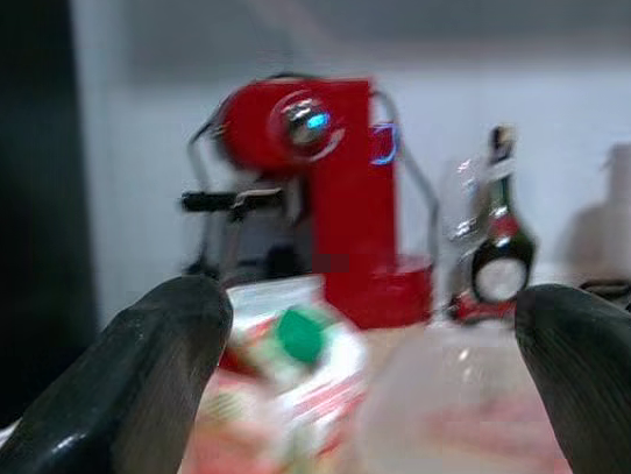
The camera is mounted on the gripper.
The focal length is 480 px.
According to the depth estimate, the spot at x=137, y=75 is 810 mm from the camera.
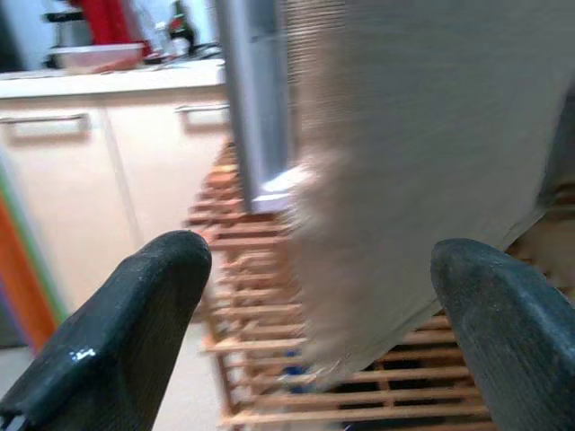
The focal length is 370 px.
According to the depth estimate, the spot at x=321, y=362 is 226 mm from the camera.
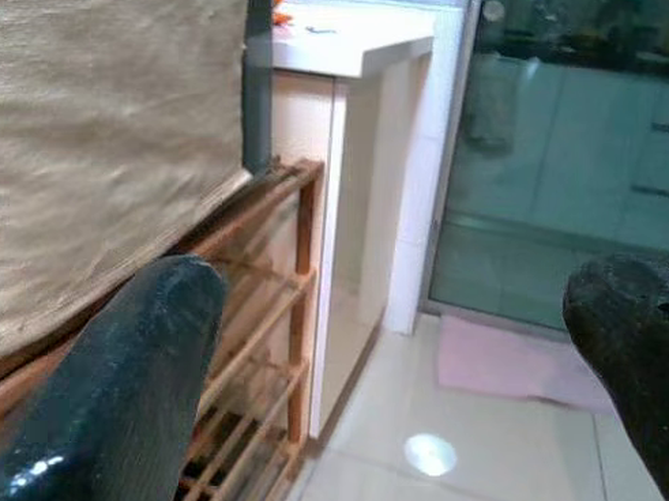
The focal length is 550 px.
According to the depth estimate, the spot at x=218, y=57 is 523 mm from the camera.
